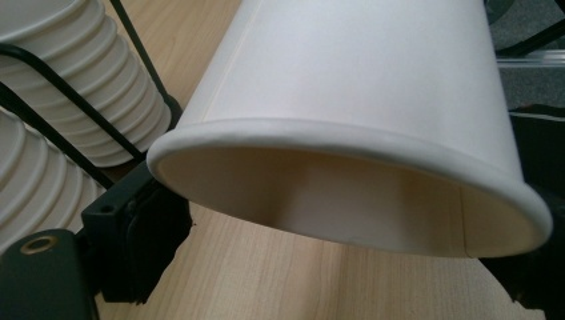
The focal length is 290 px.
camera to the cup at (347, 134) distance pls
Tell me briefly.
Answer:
Estimated at 0.045 metres.
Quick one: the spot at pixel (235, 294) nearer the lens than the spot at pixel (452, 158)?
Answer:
No
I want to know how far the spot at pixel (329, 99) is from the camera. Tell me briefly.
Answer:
That's 0.052 metres.
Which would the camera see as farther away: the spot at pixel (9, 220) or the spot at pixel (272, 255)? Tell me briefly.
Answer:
I think the spot at pixel (272, 255).
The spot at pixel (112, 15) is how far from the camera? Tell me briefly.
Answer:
Somewhere near 0.460 metres.
